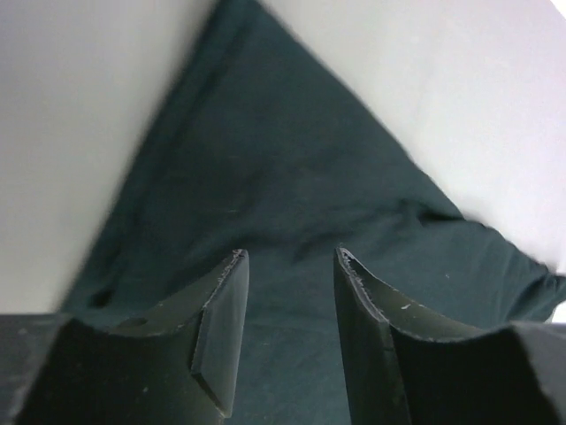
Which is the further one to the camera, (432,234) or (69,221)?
(432,234)

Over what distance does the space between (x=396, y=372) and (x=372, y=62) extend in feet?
0.632

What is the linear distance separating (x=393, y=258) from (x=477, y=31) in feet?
0.613

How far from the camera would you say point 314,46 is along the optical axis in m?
0.181

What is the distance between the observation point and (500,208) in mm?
369

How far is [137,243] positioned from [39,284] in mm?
39

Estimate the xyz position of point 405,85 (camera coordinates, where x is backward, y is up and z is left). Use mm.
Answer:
(-231, 86, -79)

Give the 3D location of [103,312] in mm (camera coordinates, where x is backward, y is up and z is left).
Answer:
(-150, -44, 80)

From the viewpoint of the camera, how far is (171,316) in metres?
0.078

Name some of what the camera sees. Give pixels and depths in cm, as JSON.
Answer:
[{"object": "black t-shirt", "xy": [266, 159], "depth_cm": 17.7}]

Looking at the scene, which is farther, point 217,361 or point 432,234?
point 432,234

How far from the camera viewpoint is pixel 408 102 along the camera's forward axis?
236mm

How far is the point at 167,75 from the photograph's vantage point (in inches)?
5.63

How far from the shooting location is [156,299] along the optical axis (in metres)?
0.163

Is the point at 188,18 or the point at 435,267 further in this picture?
the point at 435,267

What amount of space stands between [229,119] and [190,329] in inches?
4.44

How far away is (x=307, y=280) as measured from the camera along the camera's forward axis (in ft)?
0.714

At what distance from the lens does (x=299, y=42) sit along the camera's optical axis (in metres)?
0.170
